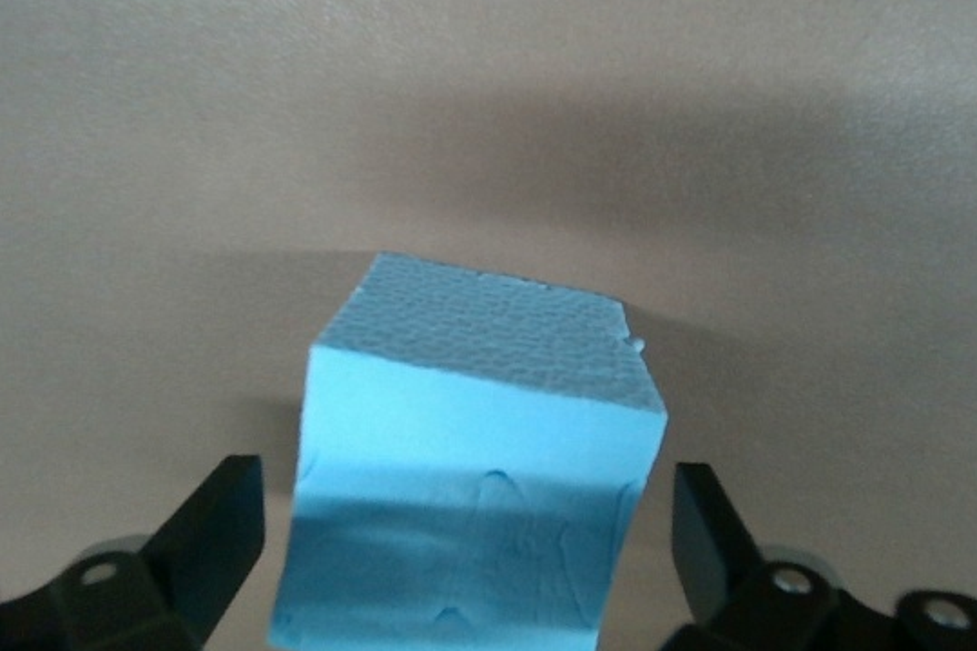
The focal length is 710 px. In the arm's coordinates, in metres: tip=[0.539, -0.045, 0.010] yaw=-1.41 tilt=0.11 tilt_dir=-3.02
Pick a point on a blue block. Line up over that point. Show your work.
Blue block: pixel (472, 485)
Spot straight below the gripper: (469, 503)
Offset right in the picture ≈ 0.005 m
Offset up in the picture ≈ 0.029 m
Picture right, in the arm's axes = (cos(yaw), sin(yaw)) = (cos(-1.41), sin(-1.41)) = (0.160, -0.987)
Picture up, in the arm's axes = (-sin(yaw), cos(yaw)) = (0.987, 0.160)
Move = offset right · picture right + offset up · picture up = 0.005 · (0.160, -0.987) + 0.029 · (0.987, 0.160) = (0.029, 0.000) m
Goal = tip + move = (0.539, -0.045) + (0.029, 0.000) = (0.568, -0.045) m
Distance to move = √(0.029² + 0.000²) = 0.029 m
Already lined up (within 0.02 m)? 0.029 ≥ 0.02, so no
